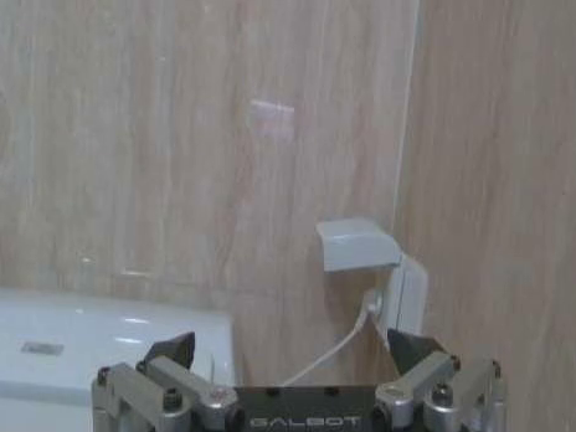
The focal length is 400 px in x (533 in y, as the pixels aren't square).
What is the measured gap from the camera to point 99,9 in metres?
0.63

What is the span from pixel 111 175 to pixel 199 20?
0.24 metres

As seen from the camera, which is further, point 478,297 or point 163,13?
point 163,13

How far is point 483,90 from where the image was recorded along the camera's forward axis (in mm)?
471

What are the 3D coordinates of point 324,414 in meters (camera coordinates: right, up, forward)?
(0.012, -0.049, 0.132)

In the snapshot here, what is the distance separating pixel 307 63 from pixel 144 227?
0.34 meters

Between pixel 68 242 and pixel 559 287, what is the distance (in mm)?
674

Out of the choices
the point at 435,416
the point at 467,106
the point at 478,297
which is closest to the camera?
the point at 435,416

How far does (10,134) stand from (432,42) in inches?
26.83

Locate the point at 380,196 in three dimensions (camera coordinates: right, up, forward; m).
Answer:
(0.159, 0.025, 0.693)

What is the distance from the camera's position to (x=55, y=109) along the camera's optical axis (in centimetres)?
63.6

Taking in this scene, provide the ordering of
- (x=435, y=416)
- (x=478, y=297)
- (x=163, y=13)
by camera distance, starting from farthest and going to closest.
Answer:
(x=163, y=13)
(x=478, y=297)
(x=435, y=416)

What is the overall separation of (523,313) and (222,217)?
0.45m

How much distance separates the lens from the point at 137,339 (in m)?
0.48

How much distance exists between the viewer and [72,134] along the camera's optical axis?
0.64m

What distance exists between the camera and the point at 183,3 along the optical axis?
643mm

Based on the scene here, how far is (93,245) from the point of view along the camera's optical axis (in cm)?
65.8

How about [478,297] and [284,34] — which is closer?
[478,297]

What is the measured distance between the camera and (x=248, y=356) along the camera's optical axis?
690 millimetres

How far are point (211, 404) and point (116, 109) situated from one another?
605mm

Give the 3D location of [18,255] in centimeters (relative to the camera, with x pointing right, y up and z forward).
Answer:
(-45.1, -4.9, 64.6)

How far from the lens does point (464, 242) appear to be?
478mm
